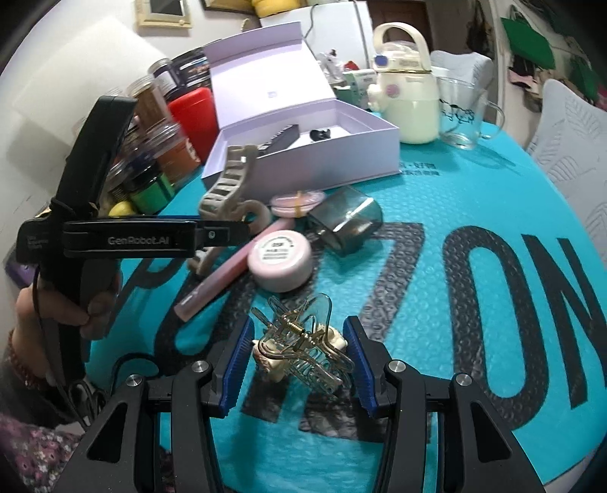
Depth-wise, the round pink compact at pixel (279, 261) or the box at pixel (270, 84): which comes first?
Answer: round pink compact
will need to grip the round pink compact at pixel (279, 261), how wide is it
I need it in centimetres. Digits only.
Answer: 4.6
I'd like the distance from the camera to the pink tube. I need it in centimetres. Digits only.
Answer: 18.6
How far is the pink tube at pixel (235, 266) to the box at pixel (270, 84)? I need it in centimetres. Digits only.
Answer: 38.4
